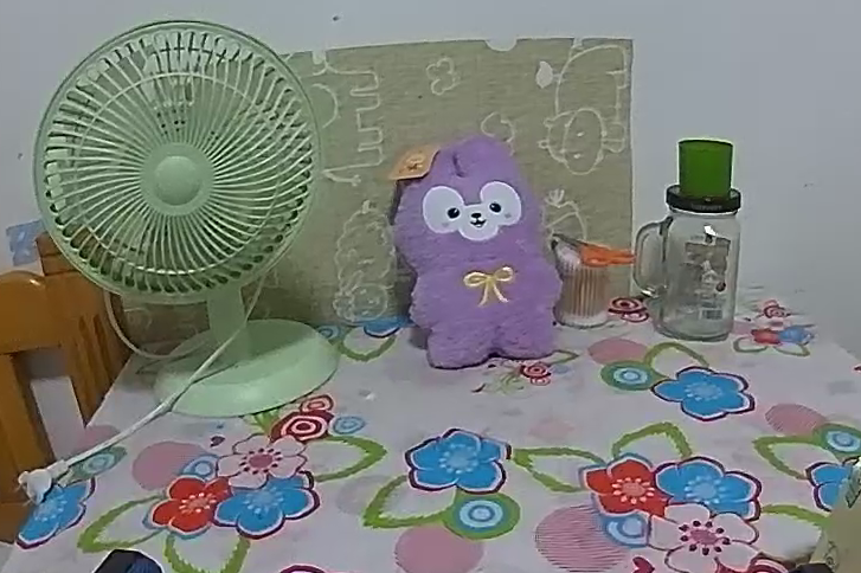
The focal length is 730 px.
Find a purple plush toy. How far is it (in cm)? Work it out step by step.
Position in the image: (483, 259)
Opposite edges: (411, 266), (544, 239)
Size in pixels = √((544 − 411)² + (266 − 239)²) = 136 px
True size ≈ 12.5 cm
Distance from the camera = focal length × true size ÷ size in pixels = 730 × 12.5 ÷ 136 = 67.1 cm
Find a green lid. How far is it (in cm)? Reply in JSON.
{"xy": [705, 167], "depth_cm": 62.7}
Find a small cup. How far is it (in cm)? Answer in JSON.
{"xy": [584, 287], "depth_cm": 71.1}
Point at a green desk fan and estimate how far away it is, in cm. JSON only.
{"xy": [191, 221], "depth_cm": 49.1}
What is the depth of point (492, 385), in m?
0.625
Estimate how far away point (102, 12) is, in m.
0.610
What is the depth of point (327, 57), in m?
0.672
